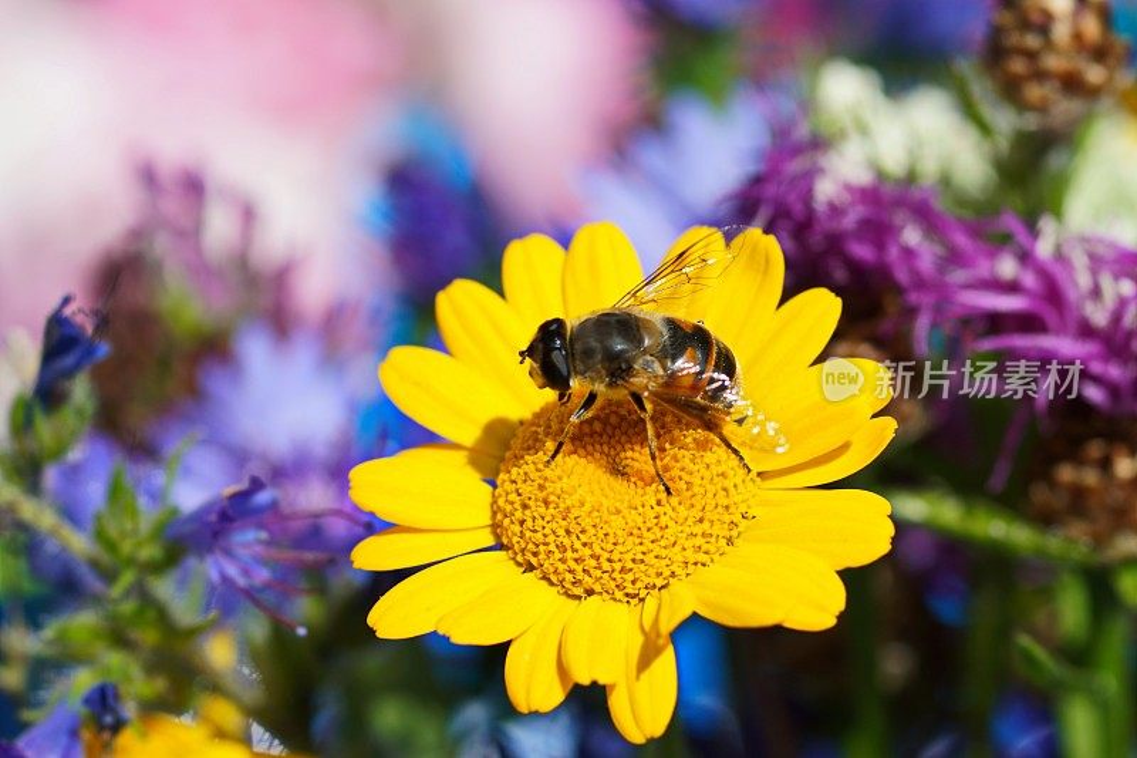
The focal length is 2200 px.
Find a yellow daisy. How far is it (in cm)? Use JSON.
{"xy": [607, 488], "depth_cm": 14.6}
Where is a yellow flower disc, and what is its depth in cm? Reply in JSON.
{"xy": [618, 501], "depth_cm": 14.4}
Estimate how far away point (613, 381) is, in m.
0.150
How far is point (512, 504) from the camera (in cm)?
14.7
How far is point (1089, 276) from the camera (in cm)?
16.5
